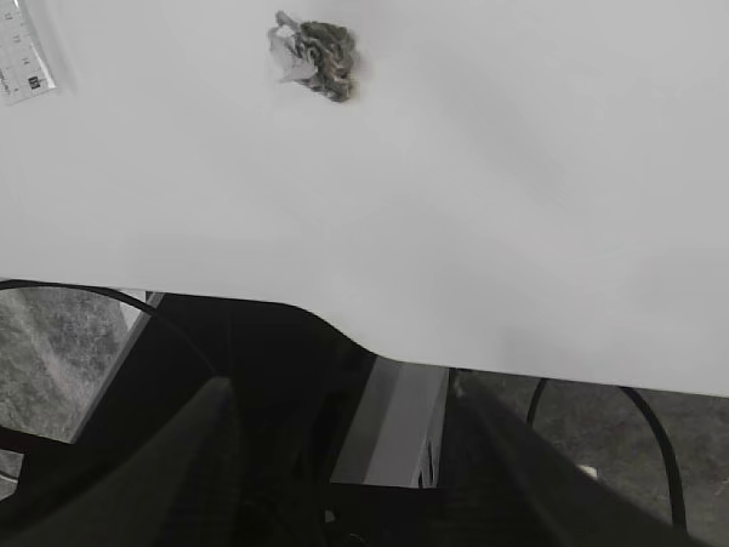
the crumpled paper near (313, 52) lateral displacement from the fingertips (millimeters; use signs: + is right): -6
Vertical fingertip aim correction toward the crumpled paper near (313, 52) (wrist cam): up
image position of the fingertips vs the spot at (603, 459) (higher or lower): higher
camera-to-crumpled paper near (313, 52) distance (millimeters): 237
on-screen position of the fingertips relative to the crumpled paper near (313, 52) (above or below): below
